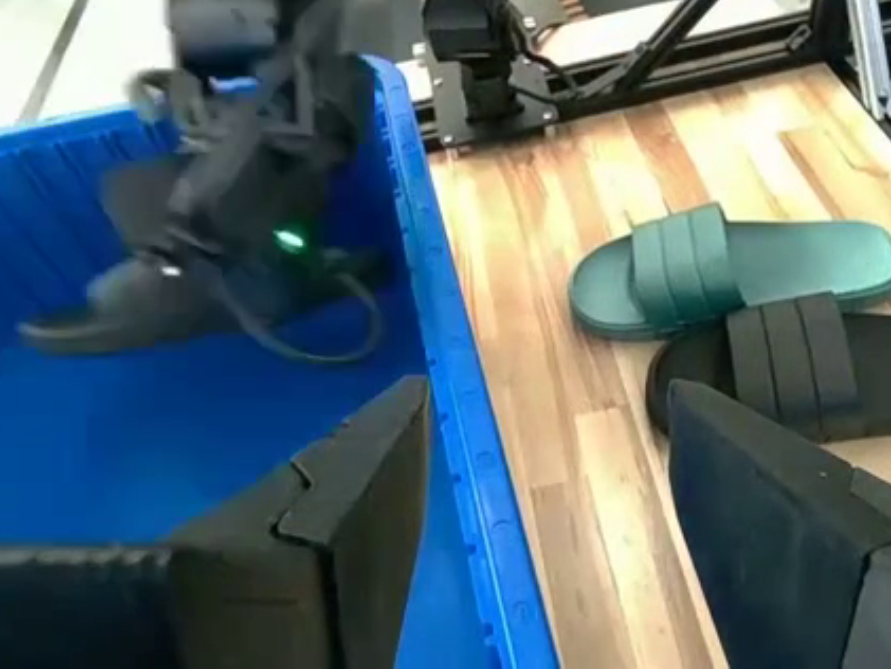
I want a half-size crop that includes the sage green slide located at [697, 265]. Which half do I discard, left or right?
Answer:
left
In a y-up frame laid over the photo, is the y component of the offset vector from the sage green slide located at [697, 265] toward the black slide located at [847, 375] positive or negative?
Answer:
negative
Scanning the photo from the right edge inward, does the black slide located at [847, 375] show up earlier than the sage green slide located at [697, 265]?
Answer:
yes
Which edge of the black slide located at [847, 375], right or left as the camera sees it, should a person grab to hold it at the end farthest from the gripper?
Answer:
right
